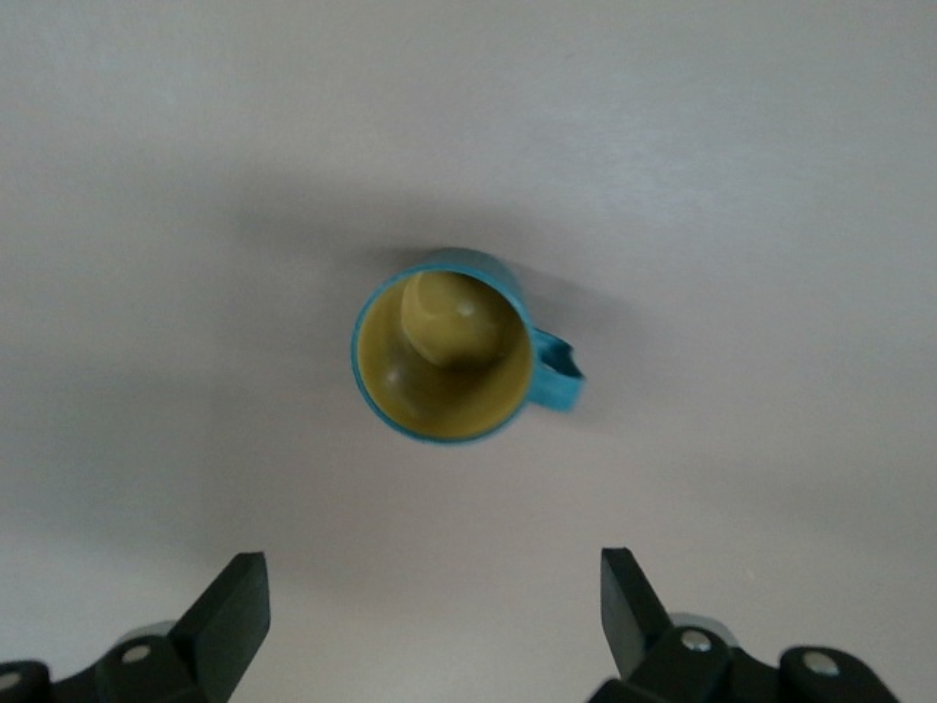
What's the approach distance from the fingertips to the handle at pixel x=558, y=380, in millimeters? about 125 mm
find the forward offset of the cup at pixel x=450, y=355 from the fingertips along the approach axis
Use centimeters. about 17.4 cm
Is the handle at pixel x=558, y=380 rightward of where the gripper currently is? yep
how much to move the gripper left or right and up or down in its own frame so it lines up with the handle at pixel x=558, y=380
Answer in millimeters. 55 mm to the right, 32 mm up
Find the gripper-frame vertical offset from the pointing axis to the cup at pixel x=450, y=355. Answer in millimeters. 39 mm up
